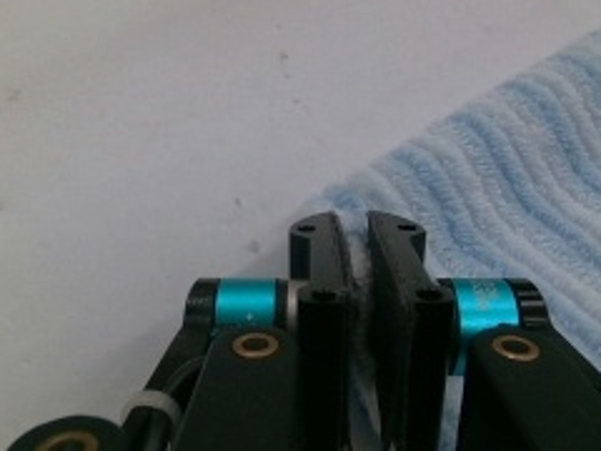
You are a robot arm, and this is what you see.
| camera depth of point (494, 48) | 17 cm |
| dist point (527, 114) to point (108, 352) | 10 cm |
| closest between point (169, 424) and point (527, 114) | point (169, 424) |
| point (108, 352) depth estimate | 10 cm |
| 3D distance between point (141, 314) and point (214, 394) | 5 cm |
